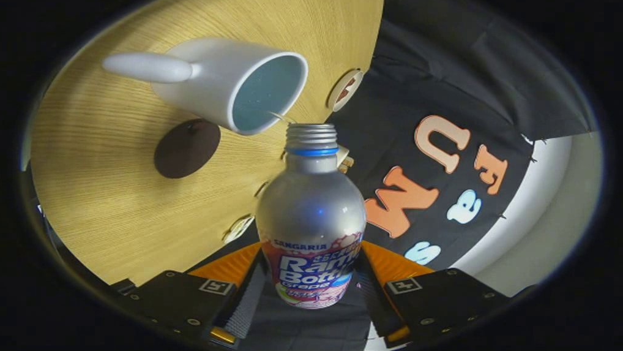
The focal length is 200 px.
(1) What distance is the silver aluminium bottle from the camera at? Use metres.
Solution: Around 0.093 m
